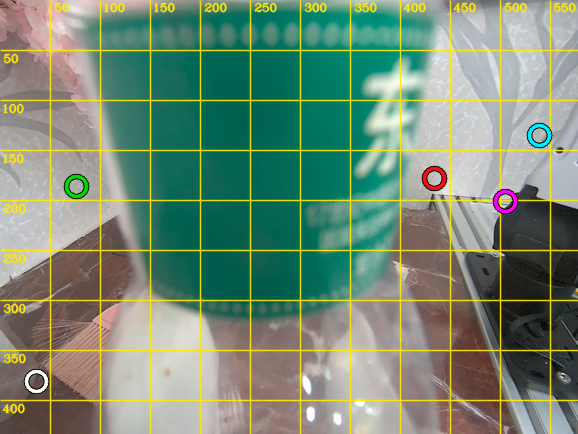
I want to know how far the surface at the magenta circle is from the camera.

23 inches

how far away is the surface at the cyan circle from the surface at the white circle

34 inches

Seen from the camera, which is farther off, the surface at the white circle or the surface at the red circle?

The surface at the red circle

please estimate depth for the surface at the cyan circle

21 inches

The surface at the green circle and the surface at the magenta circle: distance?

37 inches

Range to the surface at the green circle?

21 inches

